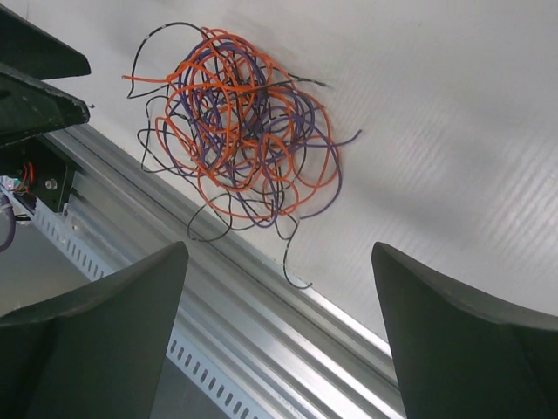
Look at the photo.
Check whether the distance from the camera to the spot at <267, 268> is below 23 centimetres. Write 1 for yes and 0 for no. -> 0
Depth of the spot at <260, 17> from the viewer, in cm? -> 26.1 centimetres
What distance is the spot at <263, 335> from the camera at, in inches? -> 11.8 inches
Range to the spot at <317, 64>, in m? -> 0.246 metres
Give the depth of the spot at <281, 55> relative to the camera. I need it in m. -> 0.258 metres
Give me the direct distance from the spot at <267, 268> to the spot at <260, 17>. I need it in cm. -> 19.9 centimetres
